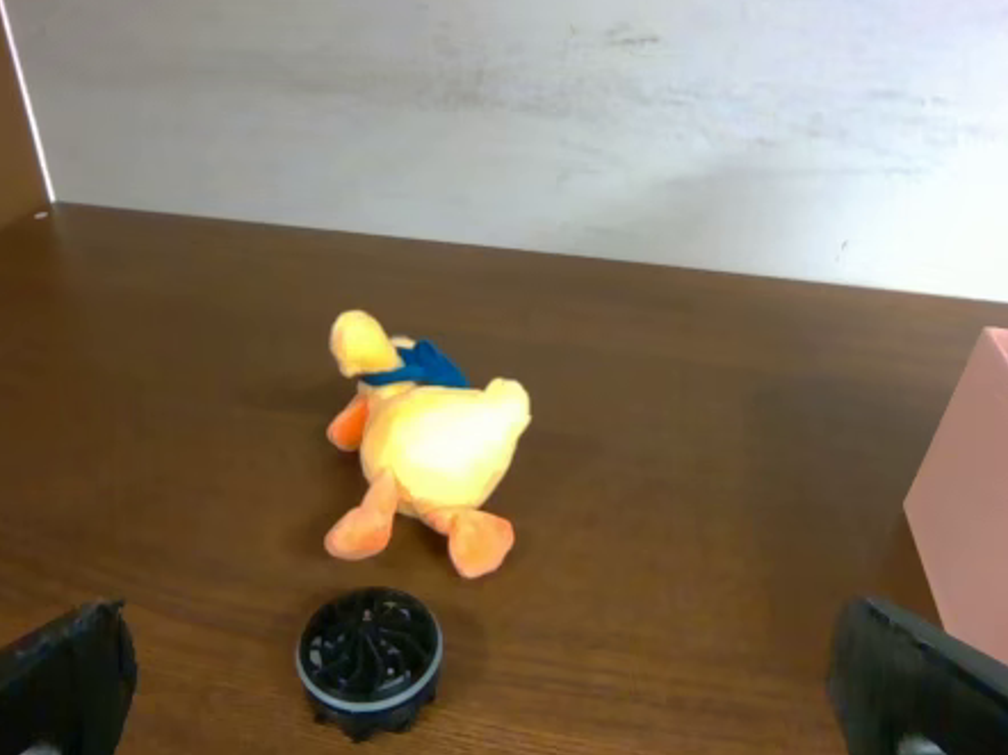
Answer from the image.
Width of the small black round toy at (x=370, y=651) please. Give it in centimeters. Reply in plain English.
From the image, the width of the small black round toy at (x=370, y=651) is estimated at 4.9 cm.
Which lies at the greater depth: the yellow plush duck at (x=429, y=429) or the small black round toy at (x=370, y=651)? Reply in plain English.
Comparing how far the yellow plush duck at (x=429, y=429) and the small black round toy at (x=370, y=651) are from the camera, the farther is the yellow plush duck.
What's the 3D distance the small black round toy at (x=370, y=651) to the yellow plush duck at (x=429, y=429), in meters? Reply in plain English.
Measured point to point, the small black round toy at (x=370, y=651) and the yellow plush duck at (x=429, y=429) are 0.098 m apart.
